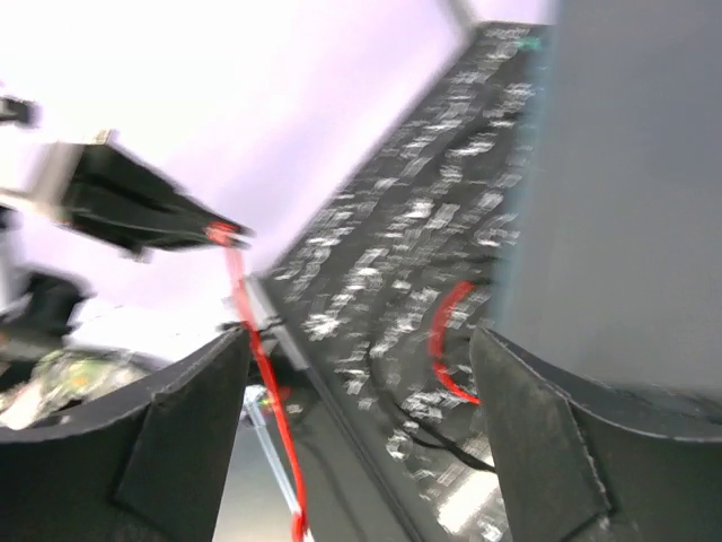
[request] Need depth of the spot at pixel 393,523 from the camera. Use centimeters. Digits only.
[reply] 53.9
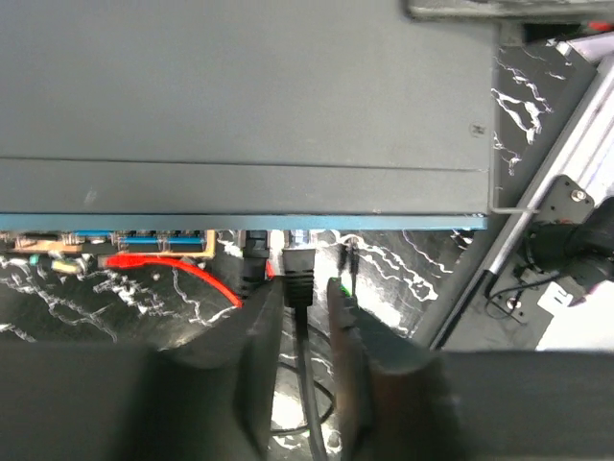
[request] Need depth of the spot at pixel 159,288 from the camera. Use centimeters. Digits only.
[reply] 40.2
